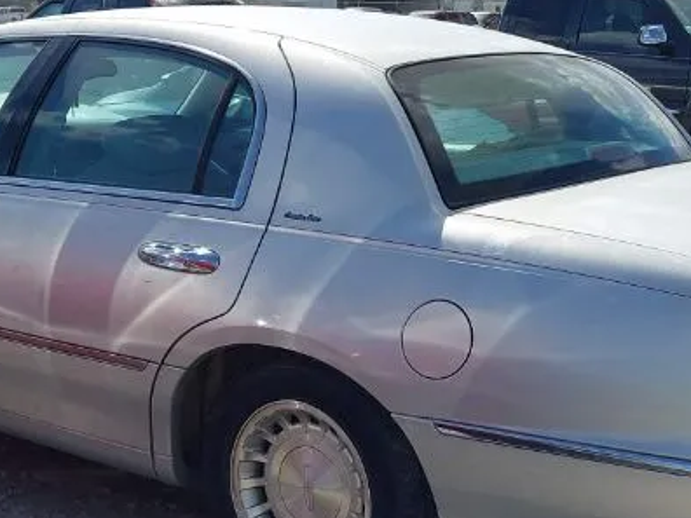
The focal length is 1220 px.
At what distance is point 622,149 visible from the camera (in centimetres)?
374

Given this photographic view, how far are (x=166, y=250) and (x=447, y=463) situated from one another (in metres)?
1.03

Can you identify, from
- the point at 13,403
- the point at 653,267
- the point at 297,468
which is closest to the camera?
the point at 653,267

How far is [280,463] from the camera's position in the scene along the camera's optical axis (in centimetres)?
333

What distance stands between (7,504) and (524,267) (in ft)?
7.35

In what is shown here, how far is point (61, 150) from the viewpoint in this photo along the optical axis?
3939 millimetres

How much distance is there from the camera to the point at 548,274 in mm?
2763

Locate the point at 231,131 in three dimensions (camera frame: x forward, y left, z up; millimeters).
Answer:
(3523, 320, 361)

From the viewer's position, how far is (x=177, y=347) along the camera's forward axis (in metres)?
3.39

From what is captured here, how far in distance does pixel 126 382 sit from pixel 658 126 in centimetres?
191

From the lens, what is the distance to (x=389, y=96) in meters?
3.30

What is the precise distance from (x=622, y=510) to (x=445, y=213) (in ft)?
2.79

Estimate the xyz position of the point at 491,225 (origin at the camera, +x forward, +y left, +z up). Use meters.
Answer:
(2.95, -0.35, 0.08)

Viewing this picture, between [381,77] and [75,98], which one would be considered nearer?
[381,77]

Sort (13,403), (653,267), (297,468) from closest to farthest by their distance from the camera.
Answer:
(653,267) → (297,468) → (13,403)

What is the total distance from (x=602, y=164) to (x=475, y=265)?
0.92 meters

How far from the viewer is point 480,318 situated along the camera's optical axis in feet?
9.22

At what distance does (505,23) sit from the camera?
36.7ft

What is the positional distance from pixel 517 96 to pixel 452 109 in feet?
1.16

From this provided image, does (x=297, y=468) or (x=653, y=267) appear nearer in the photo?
(x=653, y=267)

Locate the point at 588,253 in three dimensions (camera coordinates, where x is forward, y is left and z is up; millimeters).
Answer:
(2764, -559, 12)

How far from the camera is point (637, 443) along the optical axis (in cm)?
263

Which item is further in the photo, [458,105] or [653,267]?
[458,105]
